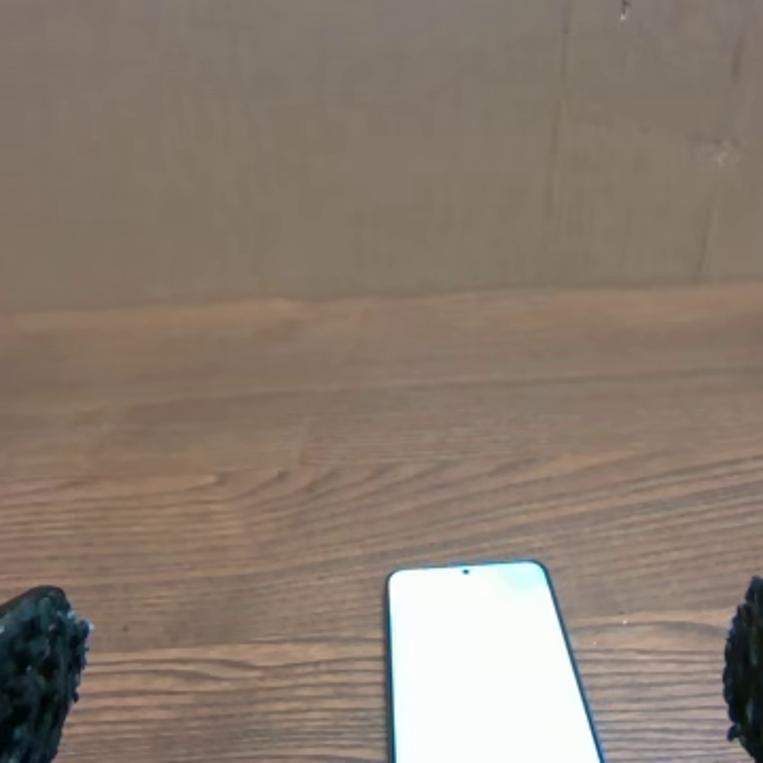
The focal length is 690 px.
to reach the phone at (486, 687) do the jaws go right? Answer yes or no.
yes
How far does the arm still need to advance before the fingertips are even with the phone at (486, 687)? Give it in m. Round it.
0.12
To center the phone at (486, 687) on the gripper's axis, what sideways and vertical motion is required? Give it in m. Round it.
0.03 to the right / 0.15 down
